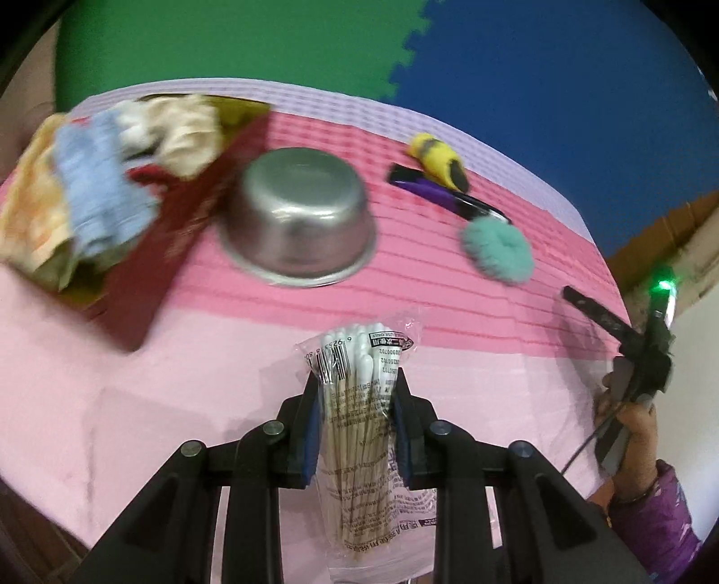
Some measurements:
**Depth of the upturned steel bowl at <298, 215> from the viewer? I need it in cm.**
15.7

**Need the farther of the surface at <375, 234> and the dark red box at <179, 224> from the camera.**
surface at <375, 234>

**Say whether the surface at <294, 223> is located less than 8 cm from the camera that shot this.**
No.

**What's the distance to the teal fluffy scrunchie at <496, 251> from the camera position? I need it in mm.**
233

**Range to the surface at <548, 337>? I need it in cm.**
23.8

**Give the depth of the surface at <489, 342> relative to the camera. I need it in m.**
0.206

